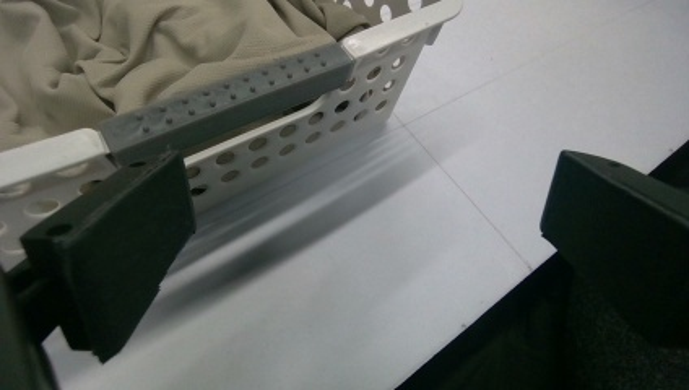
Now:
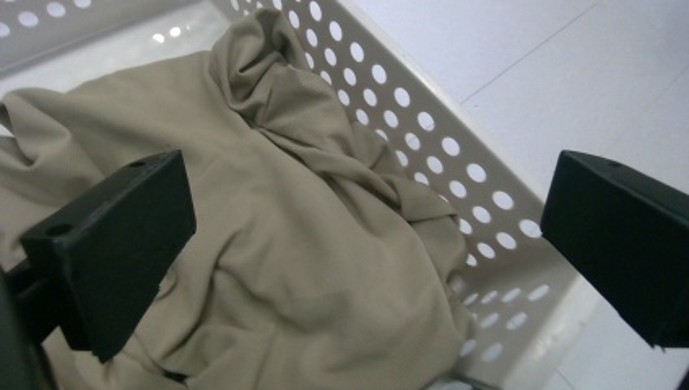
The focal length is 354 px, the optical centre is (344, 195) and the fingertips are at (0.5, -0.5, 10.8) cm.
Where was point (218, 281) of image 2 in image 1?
[156, 40]
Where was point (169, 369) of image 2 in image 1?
[102, 95]
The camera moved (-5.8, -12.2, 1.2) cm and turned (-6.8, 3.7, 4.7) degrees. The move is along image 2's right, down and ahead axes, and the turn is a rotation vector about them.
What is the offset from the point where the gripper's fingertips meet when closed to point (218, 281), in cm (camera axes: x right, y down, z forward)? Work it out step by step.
Same point in image 1: (156, 40)
Lens distortion: small
Corrected for the turn = (156, 40) rotated by (6.8, -3.7, -4.7) degrees = (97, -2)
Disparity in y = -2 − 281 = -283 px
Pixels from centre = -2 − 195 = -197 px
Depth = (focal length × move down − pixels from centre × move ahead) ÷ disparity = (354 × (-12.2) − (-197) × 1.2) ÷ (-283) = (-4318.8 − (-236.4)) ÷ (-283) = -4082.4 ÷ (-283) = 14.4 cm
Right of the camera = (x − centre x) × depth ÷ focal length = (218 − 344) × 14.4 ÷ 354 = -5.1 cm
Down from the camera = (y − centre y) × depth ÷ focal length = (281 − 195) × 14.4 ÷ 354 = 3.5 cm
Offset = (right, down, depth) − fingertips = (-5.1, 3.5, 14.4) − (0.5, -0.5, 10.8) = (-5.6, 4.0, 3.6) cm
Between the fingers? no
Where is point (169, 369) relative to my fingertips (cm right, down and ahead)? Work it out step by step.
Same point in image 1: (102, 95)
Lens distortion: small
Corrected for the turn = (102, 95) rotated by (6.8, -3.7, -4.7) degrees = (46, 65)
Disparity in y = 65 − 369 = -304 px
Pixels from centre = 65 − 195 = -130 px
Depth = (focal length × move down − pixels from centre × move ahead) ÷ disparity = (354 × (-12.2) − (-130) × 1.2) ÷ (-304) = (-4318.8 − (-156)) ÷ (-304) = -4162.8 ÷ (-304) = 13.7 cm
Right of the camera = (x − centre x) × depth ÷ focal length = (169 − 344) × 13.7 ÷ 354 = -6.8 cm
Down from the camera = (y − centre y) × depth ÷ focal length = (369 − 195) × 13.7 ÷ 354 = 6.7 cm
Offset = (right, down, depth) − fingertips = (-6.8, 6.7, 13.7) − (0.5, -0.5, 10.8) = (-7.3, 7.2, 2.9) cm
Between the fingers? no
